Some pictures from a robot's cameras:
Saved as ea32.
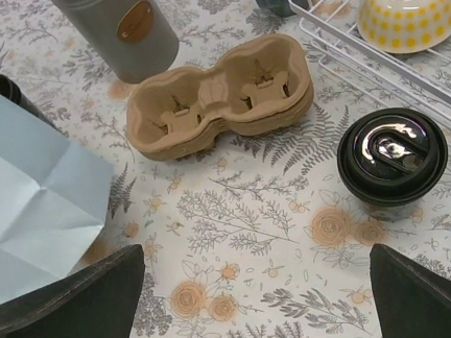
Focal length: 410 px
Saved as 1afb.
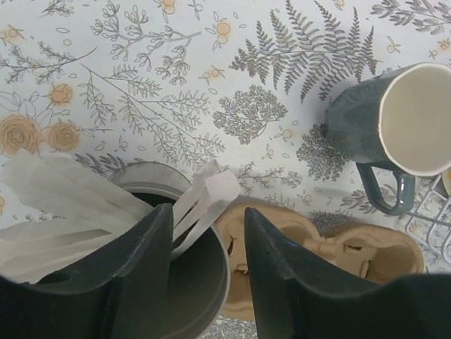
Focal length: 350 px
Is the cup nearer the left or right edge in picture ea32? Left
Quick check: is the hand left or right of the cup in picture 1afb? Left
